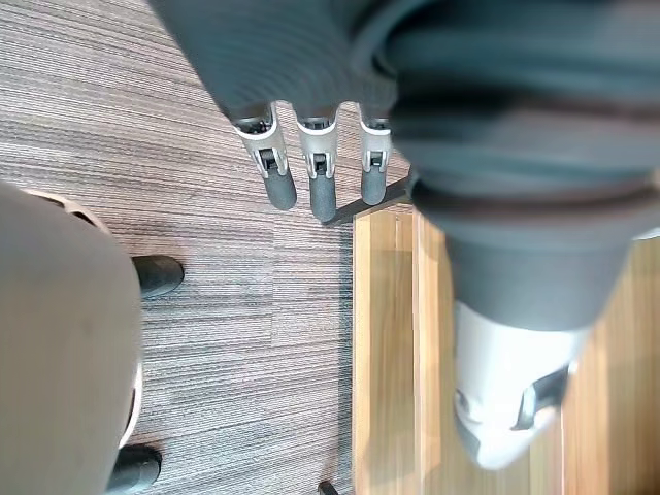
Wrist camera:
- the surface at (x=164, y=276) z-depth: 0.47 m
- the surface at (x=641, y=435) z-depth: 0.28 m
- the surface at (x=275, y=226) z-depth: 0.59 m
- the surface at (x=550, y=407) z-depth: 0.07 m
- the surface at (x=285, y=48) z-depth: 0.07 m
